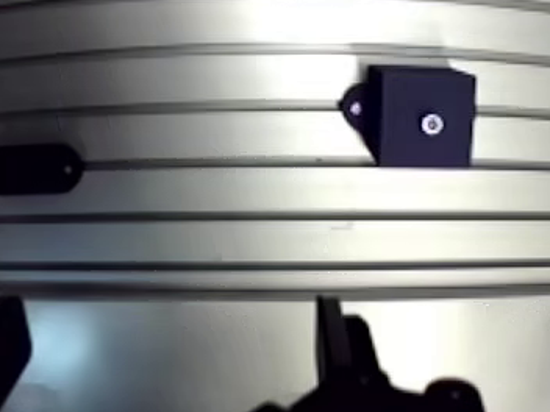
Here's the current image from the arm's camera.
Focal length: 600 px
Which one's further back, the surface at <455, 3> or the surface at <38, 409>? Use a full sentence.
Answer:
Of the surface at <455, 3> and the surface at <38, 409>, the one farther from the camera is the surface at <38, 409>.
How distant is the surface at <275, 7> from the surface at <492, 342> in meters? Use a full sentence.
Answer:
From the surface at <492, 342> to the surface at <275, 7> it is 0.390 m.
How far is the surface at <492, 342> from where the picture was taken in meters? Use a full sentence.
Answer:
From the lens, the surface at <492, 342> is about 0.575 m away.
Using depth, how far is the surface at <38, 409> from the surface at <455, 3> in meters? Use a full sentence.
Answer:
The Euclidean distance from the surface at <38, 409> to the surface at <455, 3> measures 0.591 m.
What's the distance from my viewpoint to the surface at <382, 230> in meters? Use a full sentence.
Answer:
The z-distance from the camera to the surface at <382, 230> is 0.547 m.
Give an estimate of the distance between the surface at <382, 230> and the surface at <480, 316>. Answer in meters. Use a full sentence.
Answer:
The vector from the surface at <382, 230> to the surface at <480, 316> has a length of 0.138 m.
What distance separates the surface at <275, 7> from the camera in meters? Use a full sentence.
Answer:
The distance from the camera to the surface at <275, 7> is 0.483 m.
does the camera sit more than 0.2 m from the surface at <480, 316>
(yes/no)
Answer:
Yes
